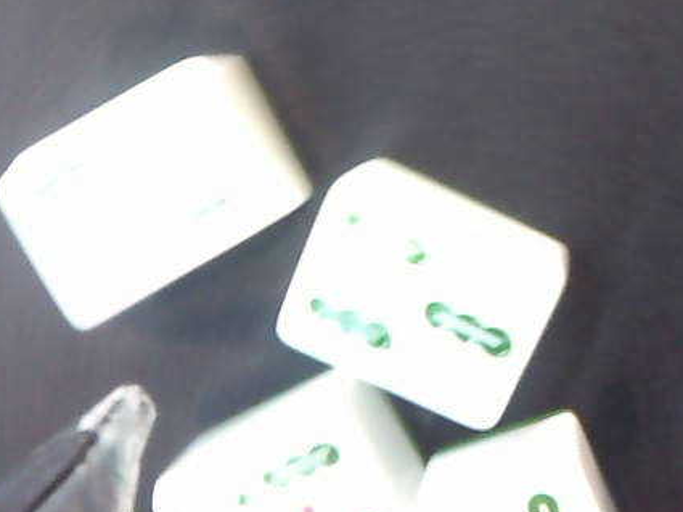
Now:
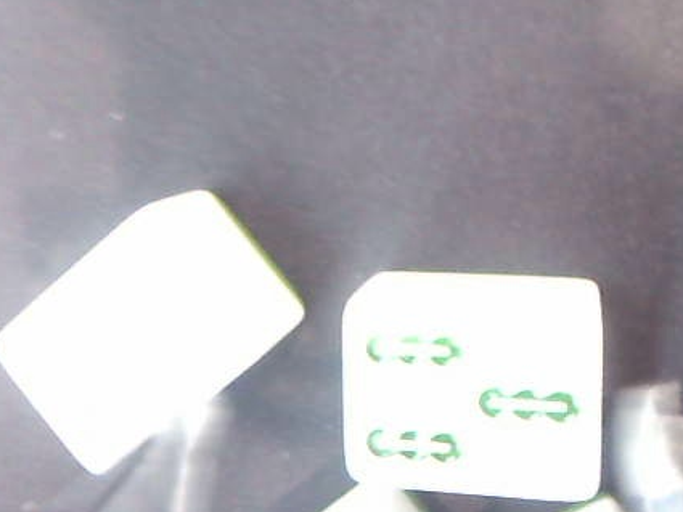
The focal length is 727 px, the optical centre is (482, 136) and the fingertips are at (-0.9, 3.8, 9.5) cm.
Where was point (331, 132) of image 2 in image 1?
[367, 21]
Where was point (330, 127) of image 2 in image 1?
[367, 16]
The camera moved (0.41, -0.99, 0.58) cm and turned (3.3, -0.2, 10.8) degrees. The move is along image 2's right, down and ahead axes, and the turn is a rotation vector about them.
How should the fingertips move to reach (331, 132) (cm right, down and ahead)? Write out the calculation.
In image 1: (367, 21)
Lens distortion: small
Corrected for the turn = (367, 21) rotated by (-3.3, 0.2, -10.8) degrees = (355, 86)
Disparity in y = 86 − 132 = -46 px
Pixels from centre = 86 − 136 = -50 px
Depth = (focal length × move down − pixels from centre × move ahead) ÷ disparity = (727 × (-0.99) − (-50) × 0.58) ÷ (-46) = (-719.73 − (-29)) ÷ (-46) = -690.73 ÷ (-46) = 15.0 cm
Right of the camera = (x − centre x) × depth ÷ focal length = (331 − 482) × 15.0 ÷ 727 = -3.1 cm
Down from the camera = (y − centre y) × depth ÷ focal length = (132 − 136) × 15.0 ÷ 727 = -0.1 cm
From the fingertips = (right, down, depth) − fingertips = (-3.1, -0.1, 15.0) − (-0.9, 3.8, 9.5) = (-2.2, -3.9, 5.5) cm
Between the fingers? no
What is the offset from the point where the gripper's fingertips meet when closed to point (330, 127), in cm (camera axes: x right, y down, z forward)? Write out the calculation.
In image 1: (367, 16)
Lens distortion: small
Corrected for the turn = (367, 16) rotated by (-3.3, 0.2, -10.8) degrees = (354, 82)
Disparity in y = 82 − 127 = -45 px
Pixels from centre = 82 − 136 = -54 px
Depth = (focal length × move down − pixels from centre × move ahead) ÷ disparity = (727 × (-0.99) − (-54) × 0.58) ÷ (-45) = (-719.73 − (-31.32)) ÷ (-45) = -688.41 ÷ (-45) = 15.3 cm
Right of the camera = (x − centre x) × depth ÷ focal length = (330 − 482) × 15.3 ÷ 727 = -3.2 cm
Down from the camera = (y − centre y) × depth ÷ focal length = (127 − 136) × 15.3 ÷ 727 = -0.2 cm
From the fingertips = (right, down, depth) − fingertips = (-3.2, -0.2, 15.3) − (-0.9, 3.8, 9.5) = (-2.3, -4.0, 5.8) cm
Between the fingers? no
